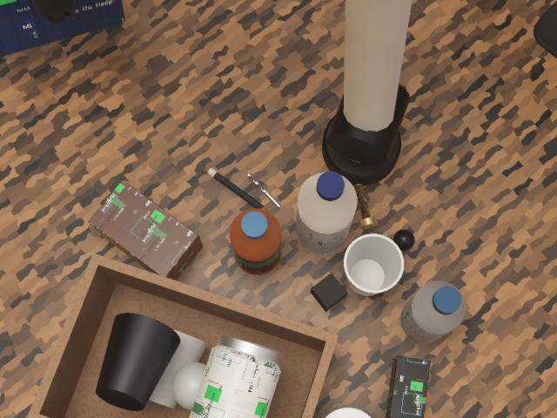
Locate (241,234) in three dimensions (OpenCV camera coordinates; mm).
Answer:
(-43, 30, 1007)

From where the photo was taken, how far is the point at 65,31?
1.112 meters

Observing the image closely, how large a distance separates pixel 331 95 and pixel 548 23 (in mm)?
320

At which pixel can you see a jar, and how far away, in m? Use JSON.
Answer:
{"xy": [238, 380], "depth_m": 0.924}

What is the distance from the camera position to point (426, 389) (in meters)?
1.045

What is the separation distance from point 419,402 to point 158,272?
353 millimetres

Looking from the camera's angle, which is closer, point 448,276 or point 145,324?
point 145,324

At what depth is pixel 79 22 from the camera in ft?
3.635

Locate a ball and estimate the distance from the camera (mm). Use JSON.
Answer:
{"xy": [404, 239], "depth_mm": 1107}

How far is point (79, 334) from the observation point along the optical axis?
40.27 inches

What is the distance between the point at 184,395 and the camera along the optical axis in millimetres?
984

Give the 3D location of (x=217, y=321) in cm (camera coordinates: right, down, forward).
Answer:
(-7.8, 14.4, 110.5)

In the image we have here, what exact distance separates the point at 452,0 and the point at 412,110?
177mm

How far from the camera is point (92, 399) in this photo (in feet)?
3.544

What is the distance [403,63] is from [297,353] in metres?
0.426

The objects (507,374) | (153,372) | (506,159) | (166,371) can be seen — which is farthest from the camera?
(506,159)

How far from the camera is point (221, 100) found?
1187 mm

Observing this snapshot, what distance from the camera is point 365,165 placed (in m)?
1.125

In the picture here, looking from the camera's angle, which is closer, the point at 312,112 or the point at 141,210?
the point at 141,210
